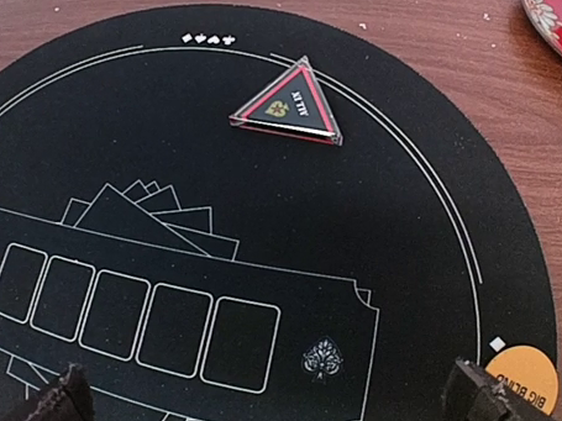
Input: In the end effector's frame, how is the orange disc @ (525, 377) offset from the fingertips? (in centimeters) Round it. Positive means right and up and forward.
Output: 13, -8, 5
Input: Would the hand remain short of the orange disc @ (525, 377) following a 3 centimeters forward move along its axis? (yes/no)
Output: yes
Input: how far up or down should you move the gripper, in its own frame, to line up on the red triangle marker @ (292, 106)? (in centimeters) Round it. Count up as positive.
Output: 2
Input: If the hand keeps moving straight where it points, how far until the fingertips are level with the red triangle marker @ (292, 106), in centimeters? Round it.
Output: 19
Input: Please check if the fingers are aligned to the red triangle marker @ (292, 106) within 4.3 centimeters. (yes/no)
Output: yes
